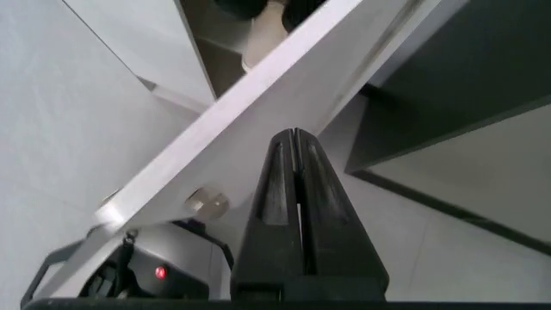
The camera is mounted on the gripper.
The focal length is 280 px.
Q1. is the spot at [200, 21] nearer to camera compared to the spot at [489, 25]
[A] No [B] Yes
A1. A

Q2. Compare the depth of the spot at [2, 15] and the spot at [514, 138]. Which is farther?
[A] the spot at [514, 138] [B] the spot at [2, 15]
A2. B

Q3. What is the depth value of the spot at [99, 176]?
[A] 198 cm [B] 385 cm [C] 102 cm
A3. C

